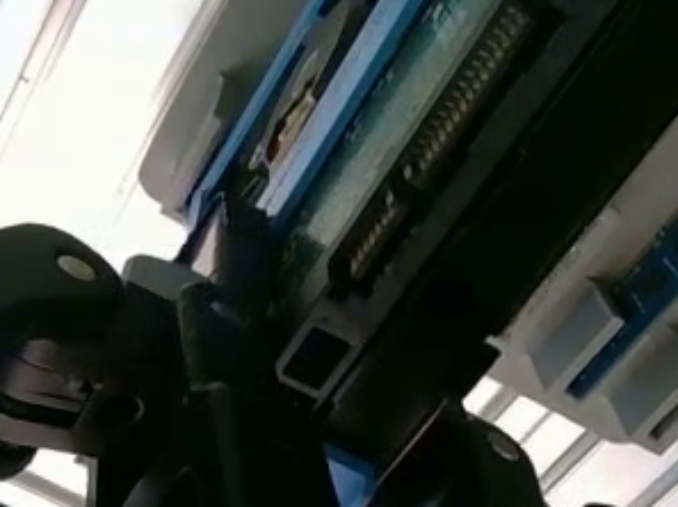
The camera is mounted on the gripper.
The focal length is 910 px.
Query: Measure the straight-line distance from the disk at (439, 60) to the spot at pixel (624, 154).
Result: 1.0 inches
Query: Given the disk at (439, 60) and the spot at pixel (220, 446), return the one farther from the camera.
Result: the disk at (439, 60)
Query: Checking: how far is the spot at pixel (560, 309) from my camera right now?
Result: 12.4 inches
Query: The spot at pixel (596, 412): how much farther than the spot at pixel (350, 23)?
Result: 6.0 inches
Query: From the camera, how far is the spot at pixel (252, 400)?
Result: 3.9 inches
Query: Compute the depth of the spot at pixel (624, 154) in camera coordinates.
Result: 4.2 inches
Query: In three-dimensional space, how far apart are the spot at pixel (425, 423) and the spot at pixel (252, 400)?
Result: 1.2 inches
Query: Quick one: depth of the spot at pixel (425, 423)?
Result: 4.8 inches
